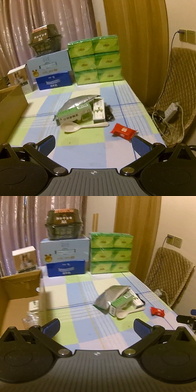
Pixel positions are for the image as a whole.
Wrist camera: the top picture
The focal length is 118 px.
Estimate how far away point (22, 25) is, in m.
1.122
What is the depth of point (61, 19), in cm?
117.7
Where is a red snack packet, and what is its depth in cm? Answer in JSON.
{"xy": [124, 130], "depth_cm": 31.0}
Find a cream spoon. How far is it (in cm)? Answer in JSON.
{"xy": [78, 126], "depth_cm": 37.6}
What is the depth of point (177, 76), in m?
0.625
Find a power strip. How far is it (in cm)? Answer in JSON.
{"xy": [170, 111], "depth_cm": 64.9}
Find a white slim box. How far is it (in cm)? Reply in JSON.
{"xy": [99, 110], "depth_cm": 39.9}
